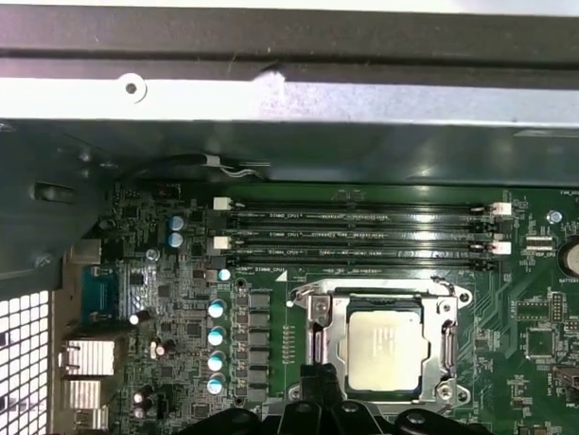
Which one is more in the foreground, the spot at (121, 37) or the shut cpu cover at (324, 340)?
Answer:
spot at (121, 37)
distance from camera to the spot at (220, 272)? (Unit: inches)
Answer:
7.9
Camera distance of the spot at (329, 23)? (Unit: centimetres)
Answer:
6.1
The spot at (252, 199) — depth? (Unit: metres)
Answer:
0.209
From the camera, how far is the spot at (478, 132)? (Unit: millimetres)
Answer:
68
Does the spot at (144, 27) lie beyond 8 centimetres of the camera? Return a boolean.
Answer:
false
